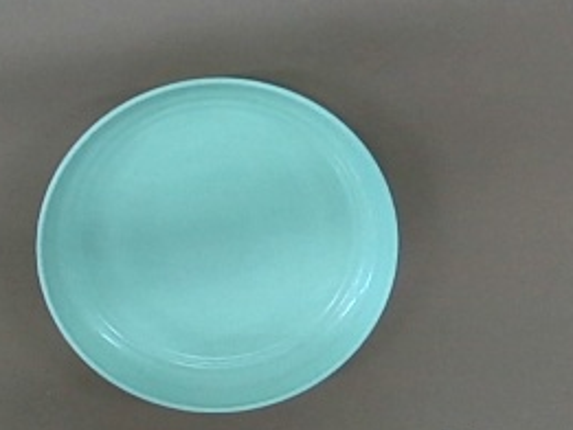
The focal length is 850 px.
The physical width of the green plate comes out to 19.5 cm.
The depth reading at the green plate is 48.5 cm.
